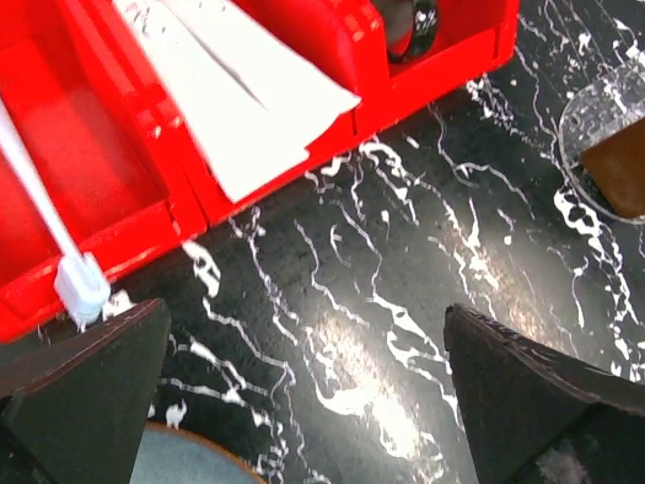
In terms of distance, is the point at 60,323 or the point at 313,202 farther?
the point at 313,202

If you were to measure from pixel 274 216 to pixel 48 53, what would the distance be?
175 millimetres

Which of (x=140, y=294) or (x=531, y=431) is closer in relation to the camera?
(x=531, y=431)

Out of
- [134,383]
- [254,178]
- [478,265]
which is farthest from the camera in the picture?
[478,265]

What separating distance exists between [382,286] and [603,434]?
0.244 m

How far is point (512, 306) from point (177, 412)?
8.94 inches

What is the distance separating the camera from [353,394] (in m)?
0.292

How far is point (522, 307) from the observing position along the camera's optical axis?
1.080ft

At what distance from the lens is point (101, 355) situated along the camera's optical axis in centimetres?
10.2

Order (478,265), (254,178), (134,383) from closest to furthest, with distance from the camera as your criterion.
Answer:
(134,383) < (254,178) < (478,265)

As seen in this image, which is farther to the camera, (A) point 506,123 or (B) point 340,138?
(A) point 506,123

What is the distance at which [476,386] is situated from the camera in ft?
0.397

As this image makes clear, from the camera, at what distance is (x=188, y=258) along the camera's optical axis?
0.290 m

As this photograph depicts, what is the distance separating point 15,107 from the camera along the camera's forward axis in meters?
0.286

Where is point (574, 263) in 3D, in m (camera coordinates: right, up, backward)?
(0.181, -0.016, -0.346)

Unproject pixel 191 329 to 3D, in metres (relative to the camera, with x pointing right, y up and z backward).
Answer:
(-0.078, -0.052, -0.281)

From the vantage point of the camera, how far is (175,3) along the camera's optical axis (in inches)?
11.50

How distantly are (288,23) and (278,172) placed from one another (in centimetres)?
11.1

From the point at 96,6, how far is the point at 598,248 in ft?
1.167

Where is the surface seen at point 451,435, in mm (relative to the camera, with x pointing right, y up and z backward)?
(81, -122, -299)

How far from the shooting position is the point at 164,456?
0.242m

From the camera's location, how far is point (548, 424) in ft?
0.275

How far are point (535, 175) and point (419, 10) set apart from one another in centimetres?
15.7
